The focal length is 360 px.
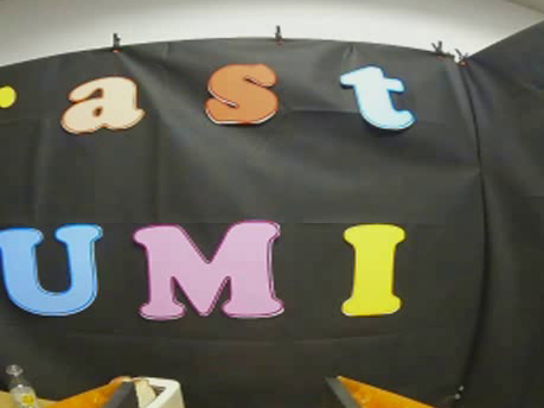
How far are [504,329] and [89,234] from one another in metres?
1.179

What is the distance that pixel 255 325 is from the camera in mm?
816

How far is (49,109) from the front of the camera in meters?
0.859

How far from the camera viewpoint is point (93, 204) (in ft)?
2.739

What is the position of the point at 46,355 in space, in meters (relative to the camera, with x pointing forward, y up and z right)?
(0.765, -0.457, -0.624)

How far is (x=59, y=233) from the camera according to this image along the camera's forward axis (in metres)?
0.817

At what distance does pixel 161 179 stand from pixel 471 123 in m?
0.923

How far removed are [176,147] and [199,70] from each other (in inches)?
10.39

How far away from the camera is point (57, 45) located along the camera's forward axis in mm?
962

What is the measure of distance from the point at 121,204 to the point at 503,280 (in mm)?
1066

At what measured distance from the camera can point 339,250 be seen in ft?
2.828

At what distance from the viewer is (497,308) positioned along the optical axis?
83.2 centimetres

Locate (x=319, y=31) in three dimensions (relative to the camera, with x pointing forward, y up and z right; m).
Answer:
(0.987, 0.626, 0.166)

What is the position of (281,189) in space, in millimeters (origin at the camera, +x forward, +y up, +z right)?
(871, 41, 23)

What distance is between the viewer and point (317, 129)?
2.952 feet

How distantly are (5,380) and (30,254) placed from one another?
48.7 centimetres

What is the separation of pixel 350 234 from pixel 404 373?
1.528ft

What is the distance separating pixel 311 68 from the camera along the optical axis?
0.927 m
